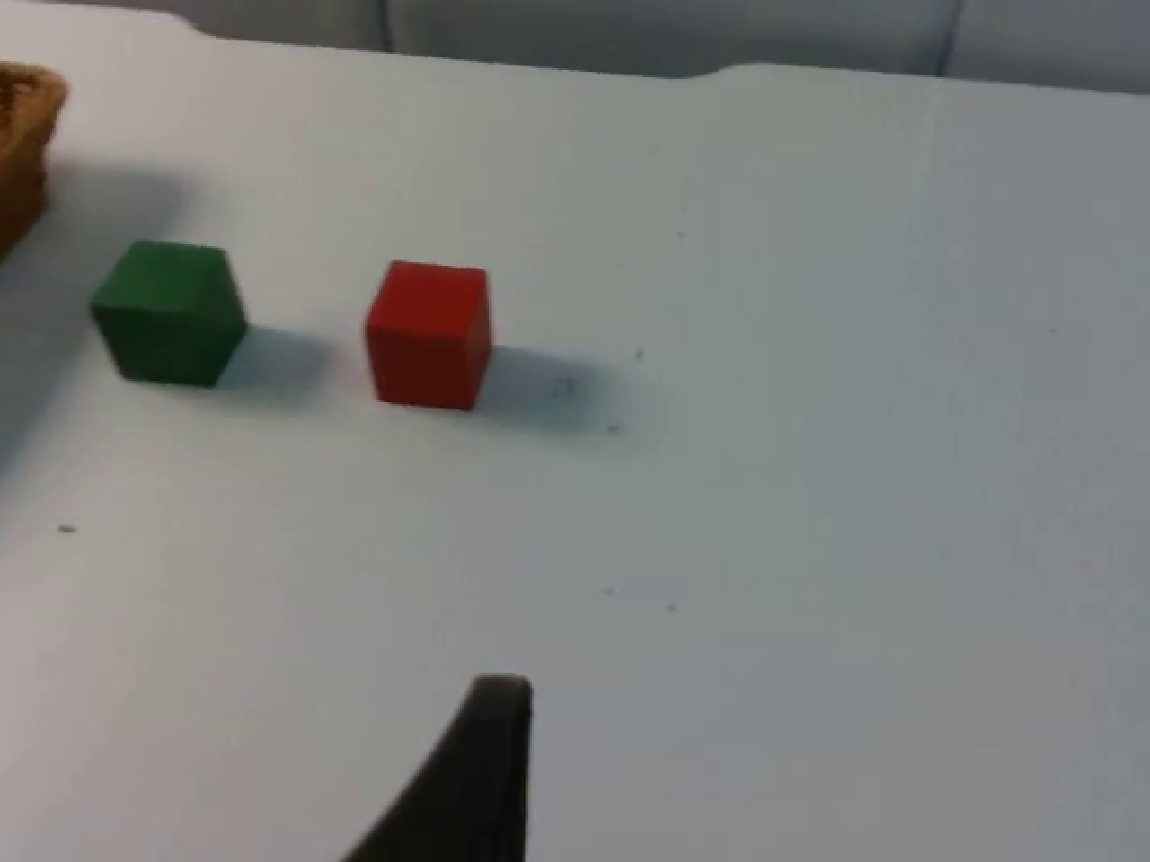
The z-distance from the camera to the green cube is 517 mm.
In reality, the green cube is 78 mm wide.
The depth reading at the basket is 598 mm.
